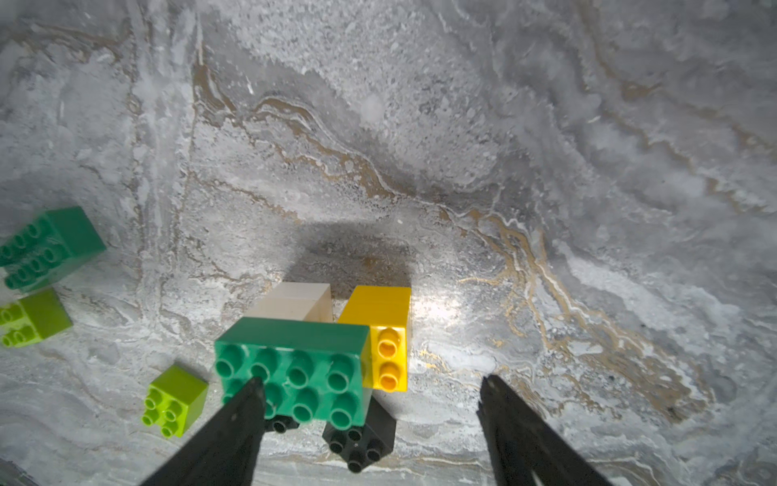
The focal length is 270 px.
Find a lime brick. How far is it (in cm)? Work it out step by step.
Pixel: (174, 402)
Edges: (148, 388), (198, 416)
Span in the image = sqrt((198 - 148)^2 + (416 - 388)^2) = 57 px
Actual span ≈ 3.8 cm
Distance = focal length * actual span / span in the image = 270 * 3.8 / 57 = 18.0 cm
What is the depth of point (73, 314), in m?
0.208
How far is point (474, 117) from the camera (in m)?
0.127
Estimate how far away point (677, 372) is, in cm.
13.8
